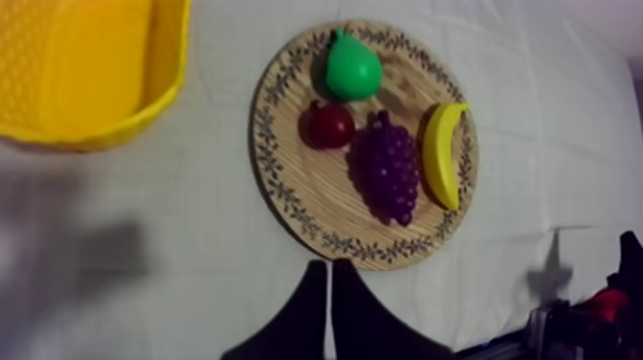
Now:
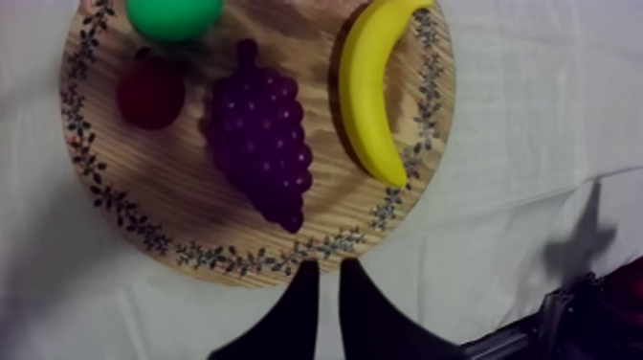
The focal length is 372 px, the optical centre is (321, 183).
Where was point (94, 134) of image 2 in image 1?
[277, 144]
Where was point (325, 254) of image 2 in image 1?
[411, 251]
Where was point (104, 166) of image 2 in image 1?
[281, 167]
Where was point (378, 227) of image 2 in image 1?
[440, 237]
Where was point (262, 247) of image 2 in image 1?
[376, 241]
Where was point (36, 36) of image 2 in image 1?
[235, 64]
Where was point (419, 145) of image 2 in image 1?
[460, 189]
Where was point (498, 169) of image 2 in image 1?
[498, 213]
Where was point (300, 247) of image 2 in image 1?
[398, 244]
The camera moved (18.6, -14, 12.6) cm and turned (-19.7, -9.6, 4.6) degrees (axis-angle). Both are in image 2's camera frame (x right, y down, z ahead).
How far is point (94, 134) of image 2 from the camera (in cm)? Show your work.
In image 1: (277, 144)
Lens distortion: too large to triangulate
Depth ≈ 24.8 cm
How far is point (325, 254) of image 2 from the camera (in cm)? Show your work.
In image 1: (411, 251)
Lens distortion: small
With the camera's turn undone = (411, 251) rotated by (19.7, 9.6, -4.6) degrees = (481, 111)
Disparity in x = 481 - 325 = 156 px
Pixels from centre = 481 - 321 = 160 px
Depth = (focal length × move right - pixels from centre × move ahead) / disparity = (372 × 18.6 - 160 × 12.6) / 156 = (6919.2 - 2016) / 156 = 4903.2 / 156 = 31.4 cm
